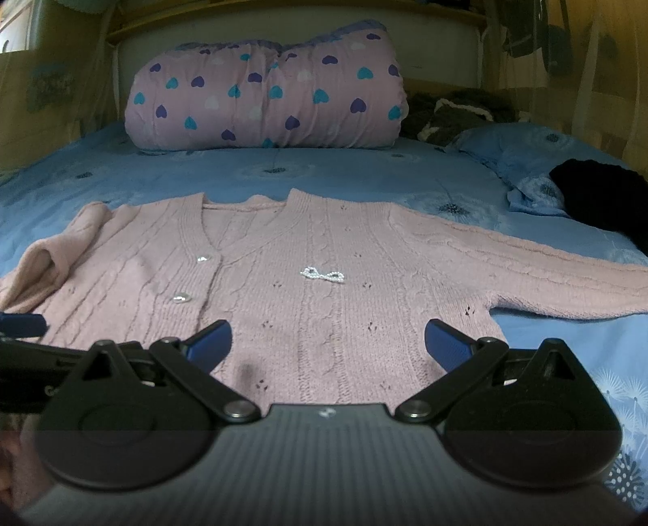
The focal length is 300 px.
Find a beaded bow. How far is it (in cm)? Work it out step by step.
Location: (329, 276)
Endpoints: (301, 271), (344, 278)
Size in pixels = √((344 - 301)² + (278 - 271)²) = 44 px
Actual size ≈ 3.8 cm
Distance = focal length · actual size / size in pixels = 300 · 3.8 / 44 = 25.9 cm
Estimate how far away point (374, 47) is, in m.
0.723
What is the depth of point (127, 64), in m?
1.082
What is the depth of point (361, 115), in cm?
75.6
